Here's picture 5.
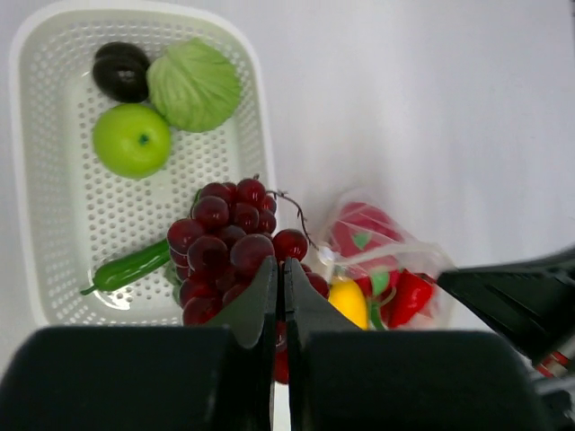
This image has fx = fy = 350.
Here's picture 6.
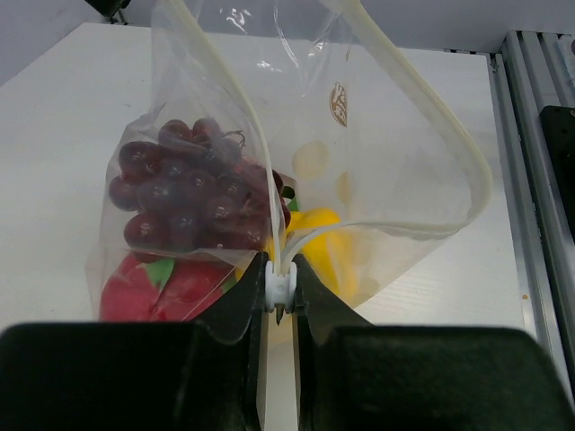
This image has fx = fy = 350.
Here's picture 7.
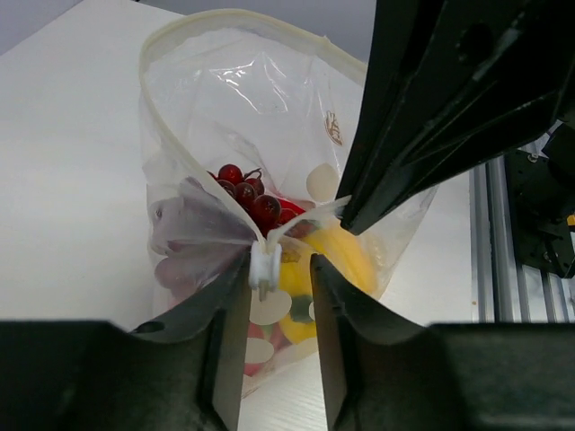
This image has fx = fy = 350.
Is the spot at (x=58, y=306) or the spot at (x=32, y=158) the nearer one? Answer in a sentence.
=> Between the spot at (x=58, y=306) and the spot at (x=32, y=158), the one that comes first in depth is the spot at (x=58, y=306).
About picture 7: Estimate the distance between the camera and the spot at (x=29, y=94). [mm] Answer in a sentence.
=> The photo places the spot at (x=29, y=94) at a depth of 473 millimeters.
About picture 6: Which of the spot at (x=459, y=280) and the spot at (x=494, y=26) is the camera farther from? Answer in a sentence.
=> Between the spot at (x=459, y=280) and the spot at (x=494, y=26), the object deeper in the scene is the spot at (x=494, y=26).
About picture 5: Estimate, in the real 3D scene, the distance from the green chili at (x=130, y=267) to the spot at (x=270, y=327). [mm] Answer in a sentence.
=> The actual distance between the green chili at (x=130, y=267) and the spot at (x=270, y=327) is close to 357 millimeters.
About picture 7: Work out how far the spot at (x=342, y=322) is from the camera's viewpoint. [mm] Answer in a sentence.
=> From where the picture was taken, the spot at (x=342, y=322) is about 79 millimeters away.
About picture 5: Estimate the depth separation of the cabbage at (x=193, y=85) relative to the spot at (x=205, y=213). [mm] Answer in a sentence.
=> Depth-wise, the cabbage at (x=193, y=85) exceeds the spot at (x=205, y=213) by 177 millimeters.
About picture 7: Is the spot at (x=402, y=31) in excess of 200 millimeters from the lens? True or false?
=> False
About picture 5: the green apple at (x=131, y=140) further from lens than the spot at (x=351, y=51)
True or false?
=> False
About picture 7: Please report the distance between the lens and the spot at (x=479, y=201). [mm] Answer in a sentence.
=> Seen from the camera, the spot at (x=479, y=201) lies at a depth of 466 millimeters.
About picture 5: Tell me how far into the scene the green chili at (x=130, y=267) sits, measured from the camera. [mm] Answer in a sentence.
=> The green chili at (x=130, y=267) has a depth from the camera of 388 millimeters.
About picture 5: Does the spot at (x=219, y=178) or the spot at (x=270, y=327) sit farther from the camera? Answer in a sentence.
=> Of the spot at (x=219, y=178) and the spot at (x=270, y=327), the one with the larger depth is the spot at (x=219, y=178).
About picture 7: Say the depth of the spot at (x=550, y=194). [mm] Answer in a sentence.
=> The spot at (x=550, y=194) appears at a camera distance of 422 millimeters.
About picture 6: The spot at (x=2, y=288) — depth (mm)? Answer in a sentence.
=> Measured from the camera, the spot at (x=2, y=288) is 318 millimeters away.
